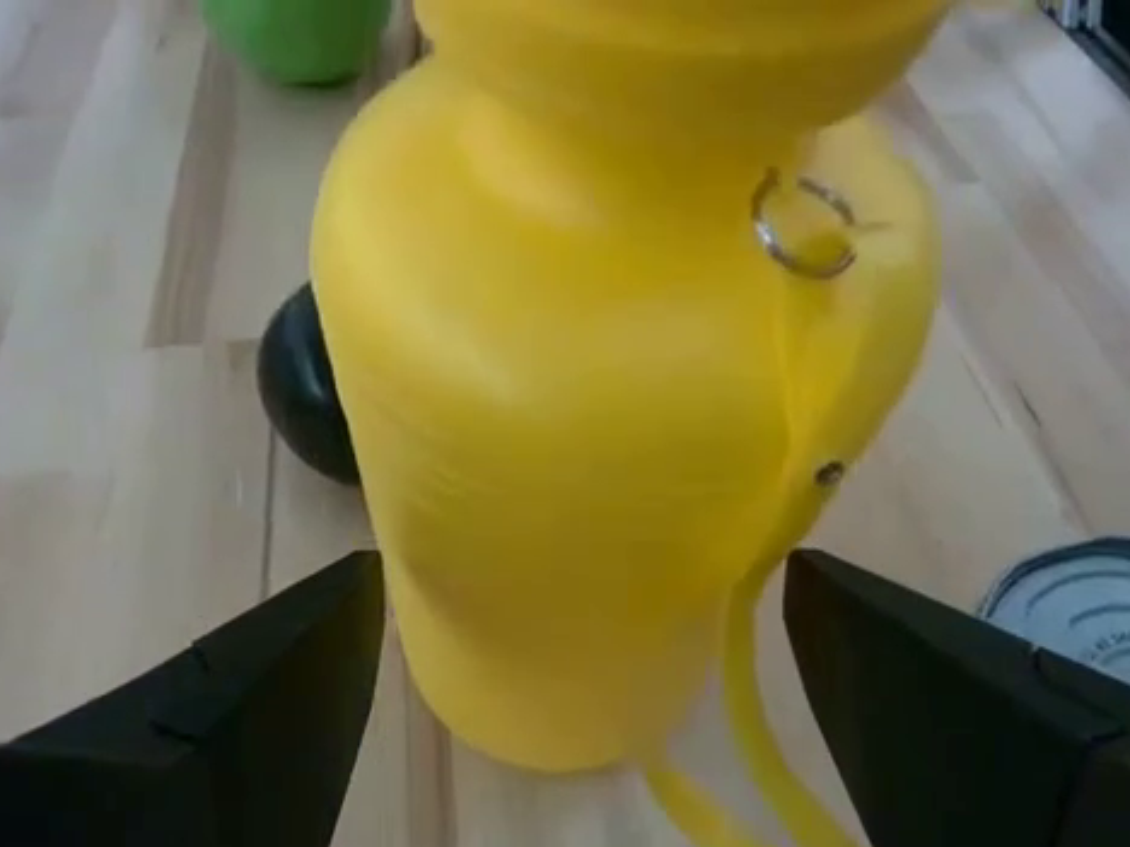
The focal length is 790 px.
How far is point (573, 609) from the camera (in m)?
0.11
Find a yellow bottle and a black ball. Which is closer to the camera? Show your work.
Yellow bottle: at (626, 237), depth ≈ 8.0 cm
Black ball: at (300, 396), depth ≈ 18.8 cm
Compare the depths: 8.0 < 18.8
Answer: yellow bottle
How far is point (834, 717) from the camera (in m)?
0.09
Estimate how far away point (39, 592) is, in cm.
19.5
